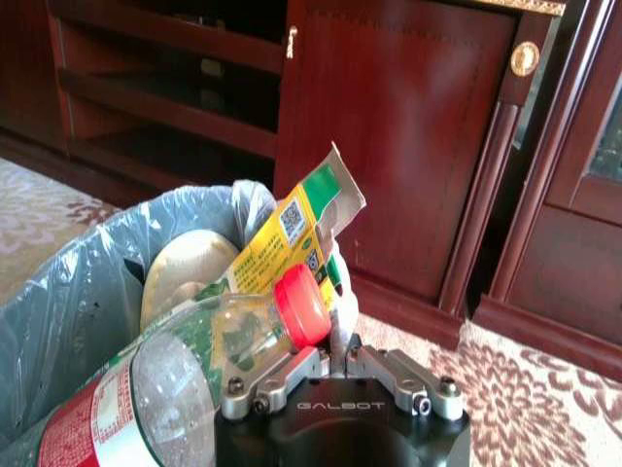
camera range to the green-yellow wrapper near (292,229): 0.213 meters
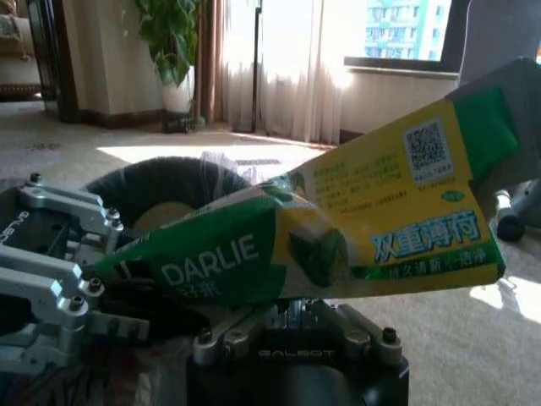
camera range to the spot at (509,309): 0.800 meters
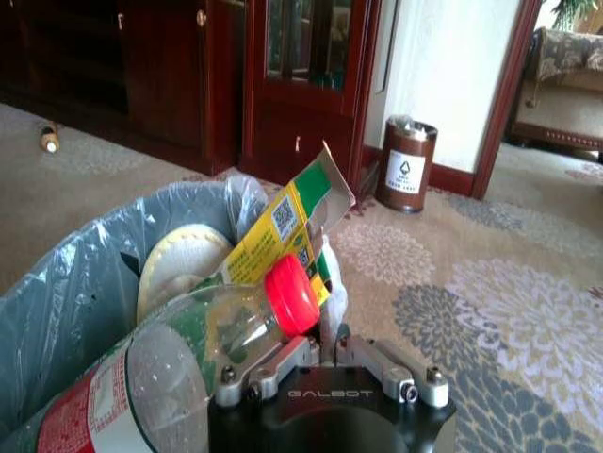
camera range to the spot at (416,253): 1.082 meters
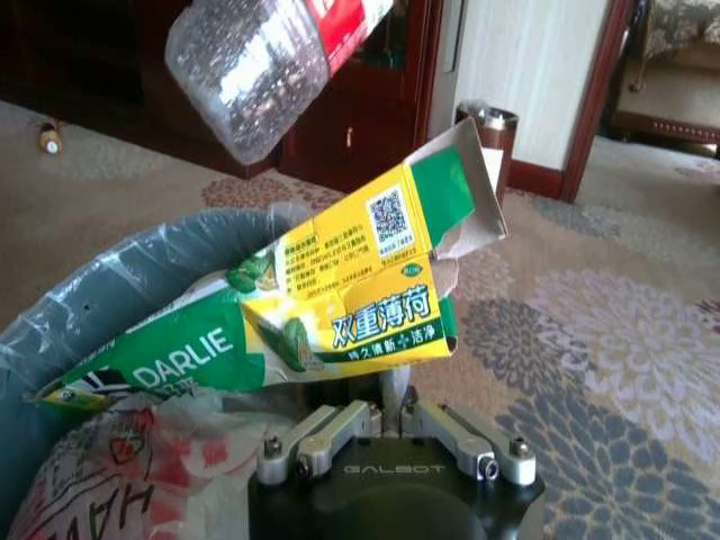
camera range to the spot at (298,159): 1.432 meters
